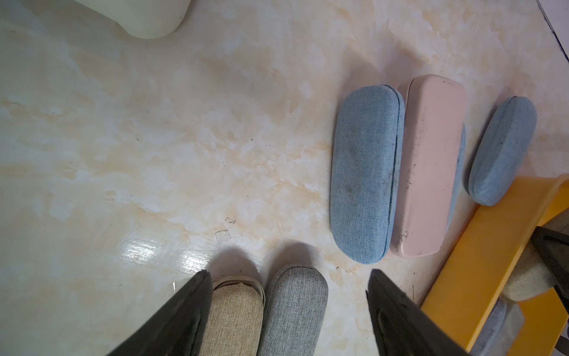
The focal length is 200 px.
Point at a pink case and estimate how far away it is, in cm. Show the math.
Location: (433, 95)
Edge pixels: (423, 255), (433, 74)
Apparent size = √((433 - 423)² + (255 - 74)²) = 181 px
Actual size ≈ 15.7 cm
Distance = focal length × actual size / apparent size = 200 × 15.7 / 181 = 17.3 cm
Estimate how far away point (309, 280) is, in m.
0.189
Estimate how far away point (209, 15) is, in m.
0.159
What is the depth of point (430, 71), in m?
0.249
